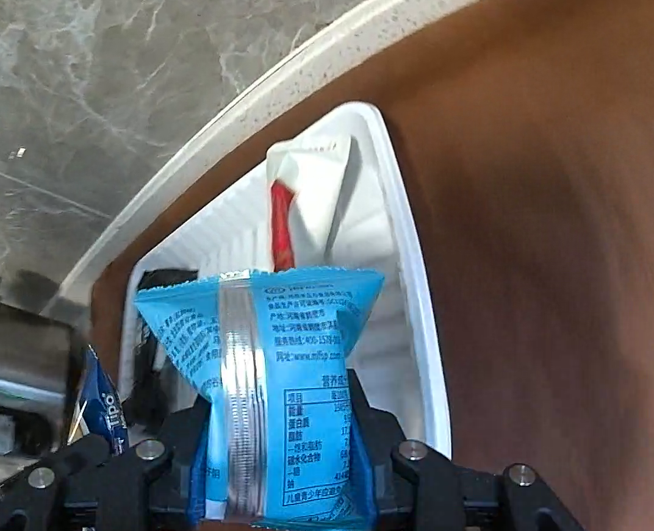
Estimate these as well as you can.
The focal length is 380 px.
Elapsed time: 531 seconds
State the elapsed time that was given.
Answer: The elapsed time is 531 seconds.
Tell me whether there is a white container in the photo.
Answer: Yes, there is a white container in the photo.
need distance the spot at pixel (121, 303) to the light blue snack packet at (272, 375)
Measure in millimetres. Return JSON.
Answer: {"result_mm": 340}
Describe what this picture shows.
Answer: A black gripper holds a light blue packet over a white plastic basket containing other packets, on a brown surface.
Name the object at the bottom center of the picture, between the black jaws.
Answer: A light blue packet
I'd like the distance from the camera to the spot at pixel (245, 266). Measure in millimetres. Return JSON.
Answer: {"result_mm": 259}
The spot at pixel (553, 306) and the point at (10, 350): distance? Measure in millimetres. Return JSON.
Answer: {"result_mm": 550}
